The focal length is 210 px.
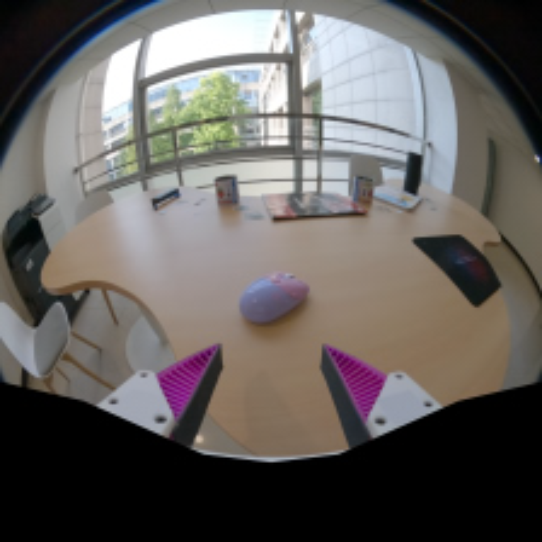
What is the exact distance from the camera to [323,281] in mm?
331

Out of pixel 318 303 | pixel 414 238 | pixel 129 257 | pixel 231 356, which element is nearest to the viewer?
pixel 231 356

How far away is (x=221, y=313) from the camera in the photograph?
0.285 metres

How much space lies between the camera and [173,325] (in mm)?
266

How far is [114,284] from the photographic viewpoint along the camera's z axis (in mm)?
338

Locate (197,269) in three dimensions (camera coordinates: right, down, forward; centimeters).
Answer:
(-13.4, -0.1, 36.7)

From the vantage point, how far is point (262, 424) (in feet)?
0.540

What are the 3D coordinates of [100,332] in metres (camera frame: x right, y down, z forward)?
(-1.247, 0.455, 1.098)

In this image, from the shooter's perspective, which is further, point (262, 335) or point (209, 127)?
point (209, 127)

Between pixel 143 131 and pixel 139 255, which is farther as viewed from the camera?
pixel 143 131

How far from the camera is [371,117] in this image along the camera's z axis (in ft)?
5.203

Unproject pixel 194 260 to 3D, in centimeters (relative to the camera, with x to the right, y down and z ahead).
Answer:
(-14.8, -2.0, 39.1)

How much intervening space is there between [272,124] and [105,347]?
2.228 meters

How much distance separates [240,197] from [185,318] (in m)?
0.522

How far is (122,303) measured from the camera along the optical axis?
1343 millimetres

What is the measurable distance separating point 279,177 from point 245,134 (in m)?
0.536

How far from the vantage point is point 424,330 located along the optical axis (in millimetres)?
235

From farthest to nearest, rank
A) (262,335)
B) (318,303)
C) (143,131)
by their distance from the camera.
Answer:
(143,131) → (318,303) → (262,335)

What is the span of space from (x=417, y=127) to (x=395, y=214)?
2.287m

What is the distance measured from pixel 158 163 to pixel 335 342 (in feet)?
7.153

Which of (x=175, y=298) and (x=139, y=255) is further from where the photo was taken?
(x=139, y=255)

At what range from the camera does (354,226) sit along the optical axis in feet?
1.614

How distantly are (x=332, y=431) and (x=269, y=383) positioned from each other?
8.7cm
